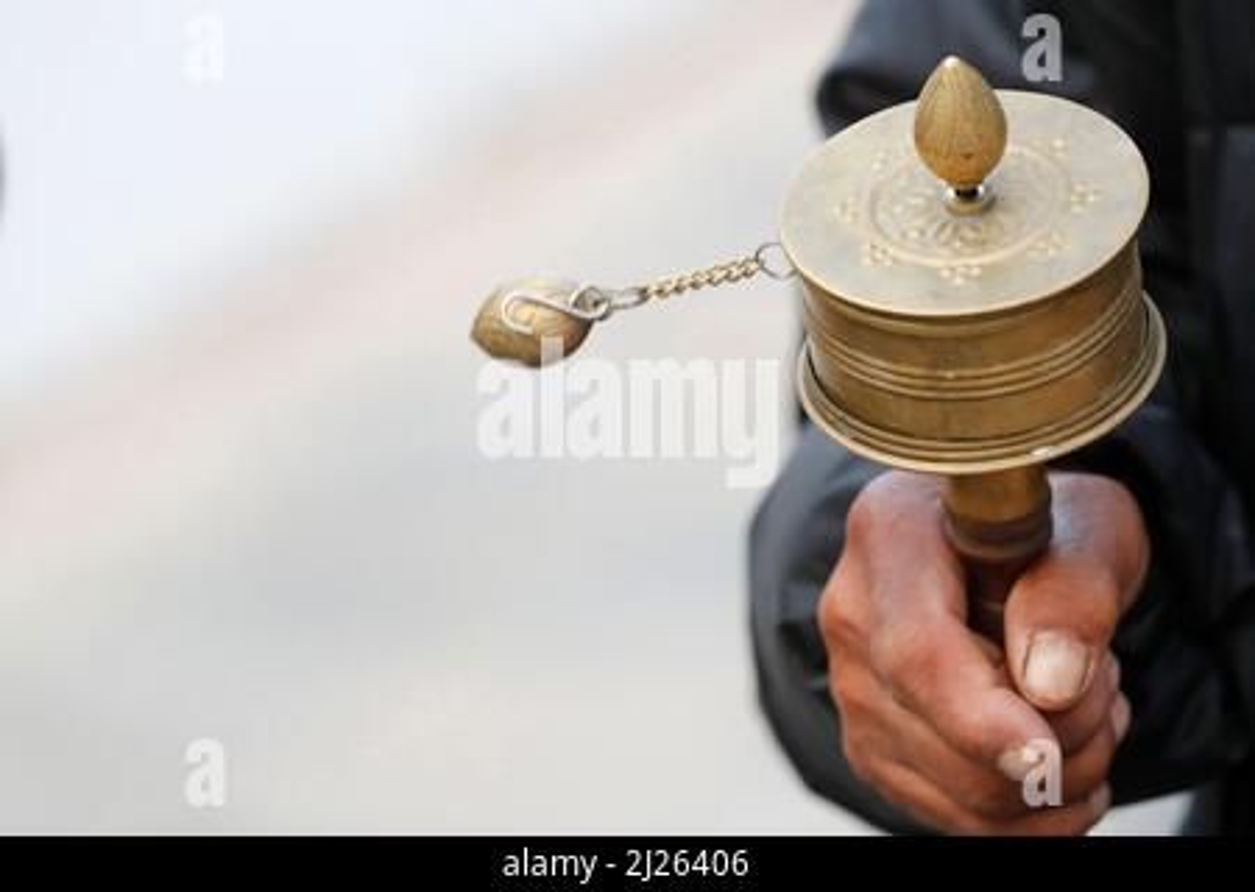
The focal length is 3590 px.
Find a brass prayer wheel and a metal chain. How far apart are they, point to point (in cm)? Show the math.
Brass prayer wheel: pixel (941, 299), depth: about 85.5 cm
Metal chain: pixel (651, 291), depth: about 91.1 cm
Gap across the image: about 6.9 cm
Depth gap = 91.1 - 85.5 = 5.6 cm
Total distance = sqrt(gap across the image^2 + depth gap^2) = sqrt(6.9^2 + 5.6^2) = 8.9 cm
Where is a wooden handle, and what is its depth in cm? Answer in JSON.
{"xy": [997, 536], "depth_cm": 94.0}
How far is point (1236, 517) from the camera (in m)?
1.12
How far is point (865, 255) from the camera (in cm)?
87.0
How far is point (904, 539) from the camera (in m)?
0.97
